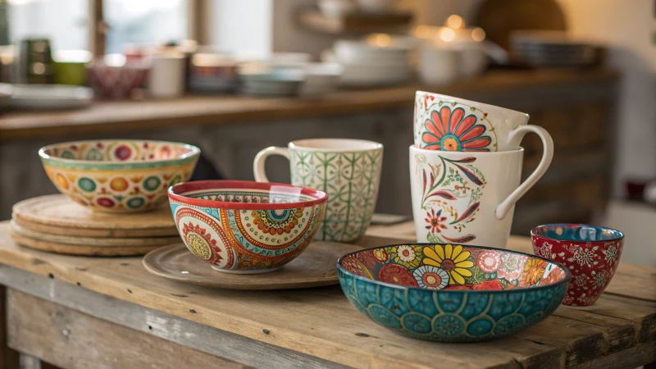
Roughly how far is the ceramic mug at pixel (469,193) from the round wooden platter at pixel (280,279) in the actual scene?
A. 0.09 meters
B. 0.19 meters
B
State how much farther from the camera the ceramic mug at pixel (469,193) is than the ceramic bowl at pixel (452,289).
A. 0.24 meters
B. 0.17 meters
B
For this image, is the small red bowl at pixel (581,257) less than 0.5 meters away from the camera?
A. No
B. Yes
A
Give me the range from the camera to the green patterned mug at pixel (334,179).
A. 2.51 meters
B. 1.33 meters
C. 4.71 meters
B
